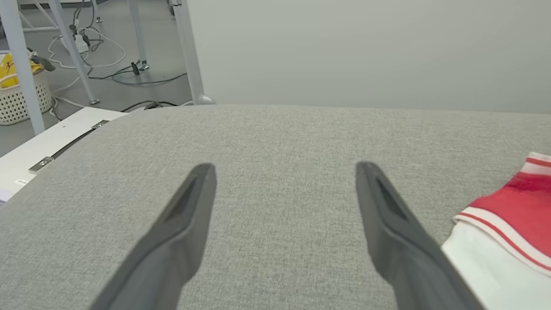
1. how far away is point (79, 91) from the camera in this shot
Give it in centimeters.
around 138.6cm
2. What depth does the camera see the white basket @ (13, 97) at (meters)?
around 1.174m
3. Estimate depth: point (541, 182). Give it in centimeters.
around 24.7cm
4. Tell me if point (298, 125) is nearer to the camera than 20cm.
no
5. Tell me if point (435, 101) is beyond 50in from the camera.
no
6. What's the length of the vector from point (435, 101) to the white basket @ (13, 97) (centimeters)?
around 130.9cm
